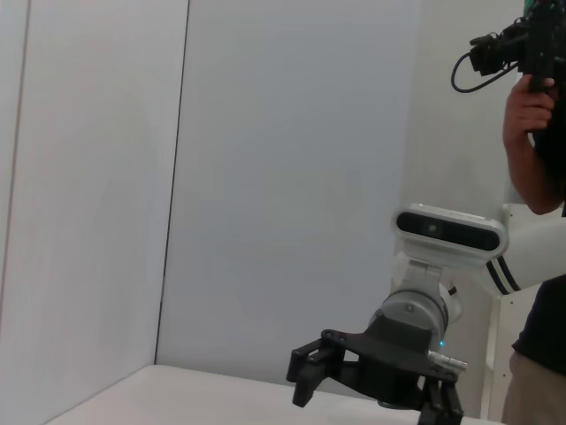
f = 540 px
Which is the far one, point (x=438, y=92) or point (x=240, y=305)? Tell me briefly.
The farther one is point (x=438, y=92).
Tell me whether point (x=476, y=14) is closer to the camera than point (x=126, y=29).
nope
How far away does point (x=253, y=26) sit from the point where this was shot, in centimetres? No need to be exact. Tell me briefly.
Point (x=253, y=26) sits about 85 cm away.
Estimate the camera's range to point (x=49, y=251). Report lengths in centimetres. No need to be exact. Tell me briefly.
Roughly 61 cm from the viewpoint.
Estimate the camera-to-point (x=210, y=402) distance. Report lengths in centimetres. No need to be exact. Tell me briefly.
76 cm.
